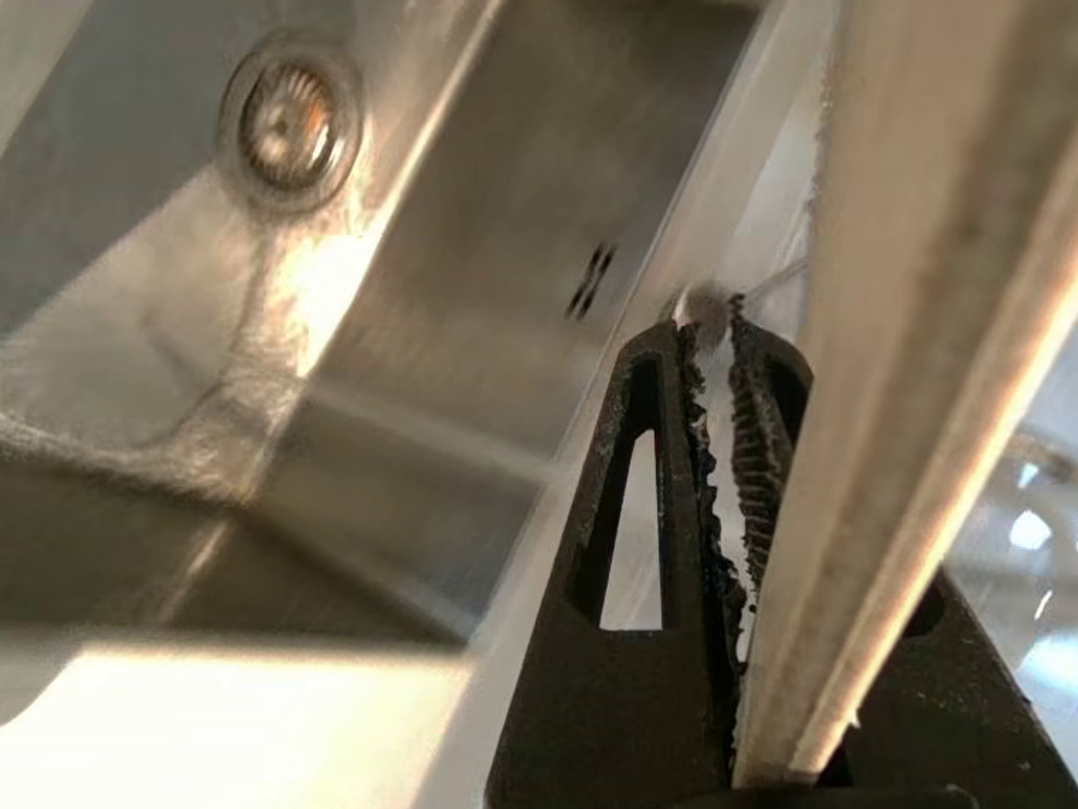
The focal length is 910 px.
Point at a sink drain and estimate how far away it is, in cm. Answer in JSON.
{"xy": [289, 122], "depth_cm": 56.6}
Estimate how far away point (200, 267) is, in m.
0.54
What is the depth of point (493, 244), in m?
0.64
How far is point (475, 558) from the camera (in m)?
0.59
